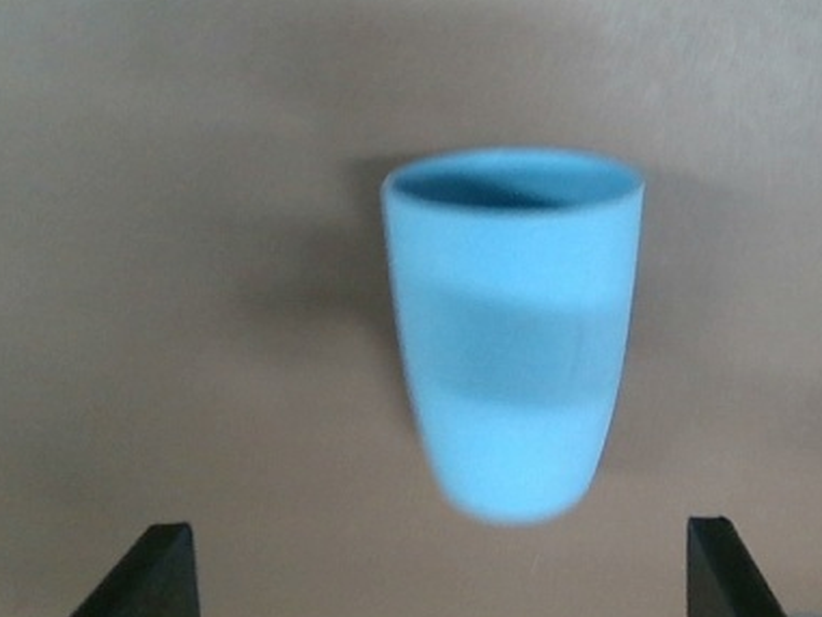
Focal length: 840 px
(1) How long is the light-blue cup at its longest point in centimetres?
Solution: I'd say 12 cm.
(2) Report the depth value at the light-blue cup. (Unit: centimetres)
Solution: About 23 cm.
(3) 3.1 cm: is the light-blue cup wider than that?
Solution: yes
